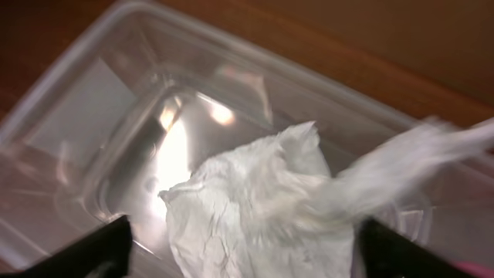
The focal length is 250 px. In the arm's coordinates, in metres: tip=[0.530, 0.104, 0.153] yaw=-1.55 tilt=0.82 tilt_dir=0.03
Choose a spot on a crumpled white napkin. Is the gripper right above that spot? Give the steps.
Crumpled white napkin: pixel (262, 201)
Where the gripper would land: (247, 231)
Offset right in the picture ~ 0.013 m
Offset up in the picture ~ 0.025 m
Picture right, in the arm's axes = (cos(yaw), sin(yaw)) = (cos(-1.55), sin(-1.55)) = (0.021, -1.000)
Picture up, in the arm's axes = (-sin(yaw), cos(yaw)) = (1.000, 0.021)
Move = offset right * picture right + offset up * picture up = 0.013 * (0.021, -1.000) + 0.025 * (1.000, 0.021) = (0.025, -0.012) m
Goal = tip + move = (0.530, 0.104) + (0.025, -0.012) = (0.555, 0.092) m
Length of the move = sqrt(0.025**2 + (-0.012)**2) = 0.028 m
Lined up (within 0.02 m)? 0.028 >= 0.02, so no
